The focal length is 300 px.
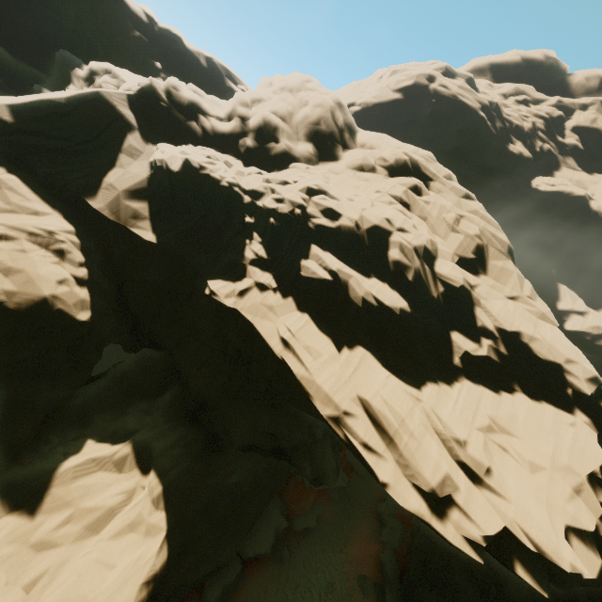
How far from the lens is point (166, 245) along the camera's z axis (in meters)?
16.5

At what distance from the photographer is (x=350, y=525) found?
971 inches

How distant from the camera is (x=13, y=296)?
1233 centimetres

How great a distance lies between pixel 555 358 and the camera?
13.7 m

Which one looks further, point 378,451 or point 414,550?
point 414,550

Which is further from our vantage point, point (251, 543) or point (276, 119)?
point (276, 119)

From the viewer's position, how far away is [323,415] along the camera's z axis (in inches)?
463

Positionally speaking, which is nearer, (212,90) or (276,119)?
(276,119)

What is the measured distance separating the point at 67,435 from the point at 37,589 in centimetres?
504

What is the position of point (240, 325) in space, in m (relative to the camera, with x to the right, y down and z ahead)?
(-3.09, 1.27, 15.34)

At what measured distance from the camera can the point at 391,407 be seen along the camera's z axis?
11578mm

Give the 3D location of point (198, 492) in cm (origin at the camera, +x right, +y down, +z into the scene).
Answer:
(-501, 940, 1479)

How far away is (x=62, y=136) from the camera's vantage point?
17188mm

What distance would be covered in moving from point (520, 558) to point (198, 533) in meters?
13.0

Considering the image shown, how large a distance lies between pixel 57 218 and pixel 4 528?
1310 cm

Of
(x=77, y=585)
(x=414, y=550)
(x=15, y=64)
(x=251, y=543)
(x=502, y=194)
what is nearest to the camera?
(x=77, y=585)

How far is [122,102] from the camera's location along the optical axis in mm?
19297

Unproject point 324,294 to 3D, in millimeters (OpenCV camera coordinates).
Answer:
(1192, -304, 14961)

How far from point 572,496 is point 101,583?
680 inches

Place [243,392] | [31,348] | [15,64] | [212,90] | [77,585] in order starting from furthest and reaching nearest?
[212,90], [15,64], [243,392], [31,348], [77,585]

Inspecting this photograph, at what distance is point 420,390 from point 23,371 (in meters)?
16.6

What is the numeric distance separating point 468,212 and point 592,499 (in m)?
14.9

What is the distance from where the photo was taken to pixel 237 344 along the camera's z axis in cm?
1548
